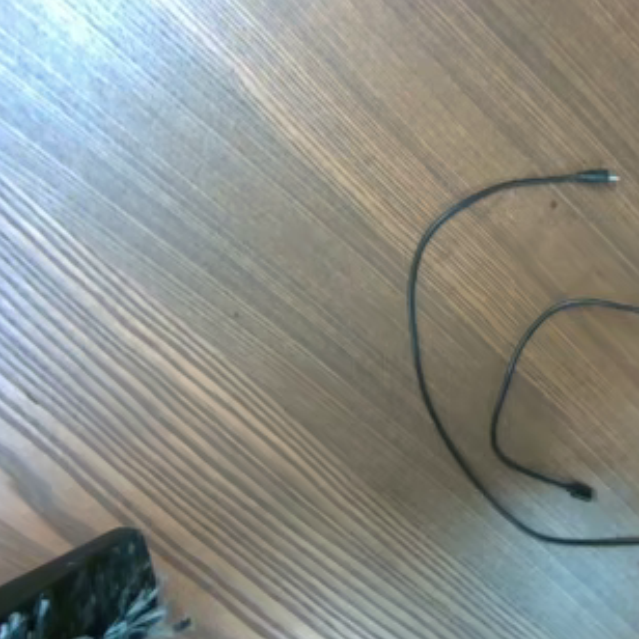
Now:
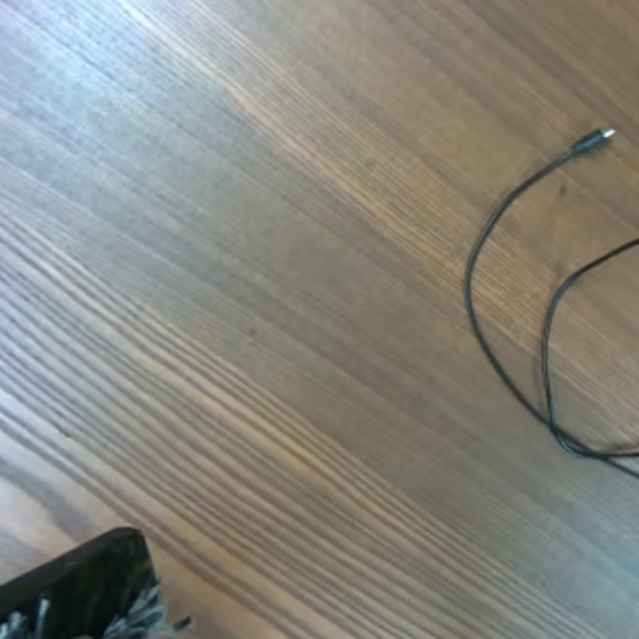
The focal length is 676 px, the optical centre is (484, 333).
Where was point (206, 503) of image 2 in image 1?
[171, 481]
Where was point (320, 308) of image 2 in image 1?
[305, 297]
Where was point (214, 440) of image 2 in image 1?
[186, 419]
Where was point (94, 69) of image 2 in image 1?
[99, 34]
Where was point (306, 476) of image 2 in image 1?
[274, 462]
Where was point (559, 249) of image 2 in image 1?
[544, 262]
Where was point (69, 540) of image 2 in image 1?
[29, 510]
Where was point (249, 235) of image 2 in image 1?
[242, 218]
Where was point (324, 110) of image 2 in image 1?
[329, 102]
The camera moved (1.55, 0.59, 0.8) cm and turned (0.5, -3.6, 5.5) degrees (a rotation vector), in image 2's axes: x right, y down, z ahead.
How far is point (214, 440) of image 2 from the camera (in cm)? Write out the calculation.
In image 1: (186, 419)
Lens distortion: small
With the camera's turn undone = (186, 419) rotated by (-0.5, 3.6, -5.5) degrees = (245, 448)
Shift in x = 245 - 214 = 31 px
Pixels from centre = 245 - 484 = -239 px
Depth = (focal length * move right - pixels from centre * move ahead) / shift = (676 * 1.55 - (-239) * 0.8) / 31 = (1047.8 - (-191.2)) / 31 = 1239 / 31 = 40.0 cm
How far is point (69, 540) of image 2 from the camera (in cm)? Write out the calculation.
In image 1: (29, 510)
Lens distortion: too large to triangulate
Depth by eye: about 39.0 cm
